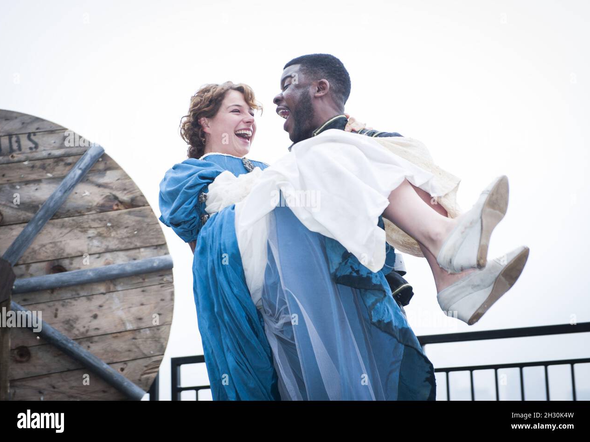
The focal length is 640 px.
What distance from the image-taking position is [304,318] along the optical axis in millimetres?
1514

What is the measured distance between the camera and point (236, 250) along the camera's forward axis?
63.5 inches

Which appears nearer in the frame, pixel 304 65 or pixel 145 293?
pixel 304 65

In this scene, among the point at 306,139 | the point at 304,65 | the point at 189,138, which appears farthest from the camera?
the point at 189,138

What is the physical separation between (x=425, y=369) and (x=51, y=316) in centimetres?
140

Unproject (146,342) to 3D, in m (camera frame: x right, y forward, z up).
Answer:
(-0.53, 2.27, -0.43)

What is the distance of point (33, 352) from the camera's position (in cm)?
226

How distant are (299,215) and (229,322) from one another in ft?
1.14

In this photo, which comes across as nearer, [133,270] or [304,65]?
[304,65]

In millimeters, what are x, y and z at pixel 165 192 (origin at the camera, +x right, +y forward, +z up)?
(-385, 1897, 85)

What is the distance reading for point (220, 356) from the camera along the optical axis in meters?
1.65

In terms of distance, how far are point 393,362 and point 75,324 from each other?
1262mm

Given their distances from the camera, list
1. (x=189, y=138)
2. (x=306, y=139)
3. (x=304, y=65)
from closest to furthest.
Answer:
1. (x=306, y=139)
2. (x=304, y=65)
3. (x=189, y=138)

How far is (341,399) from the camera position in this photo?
150 centimetres

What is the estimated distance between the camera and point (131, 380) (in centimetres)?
226

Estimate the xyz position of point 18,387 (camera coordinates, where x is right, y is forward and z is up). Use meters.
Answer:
(-0.96, 2.21, -0.58)

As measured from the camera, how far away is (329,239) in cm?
157

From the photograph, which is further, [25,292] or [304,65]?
[25,292]

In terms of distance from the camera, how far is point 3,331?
1.97 m

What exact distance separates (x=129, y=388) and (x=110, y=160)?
0.86 meters

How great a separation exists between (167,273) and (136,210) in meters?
0.27

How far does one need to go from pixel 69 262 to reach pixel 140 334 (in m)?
0.38

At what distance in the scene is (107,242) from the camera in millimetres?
2364
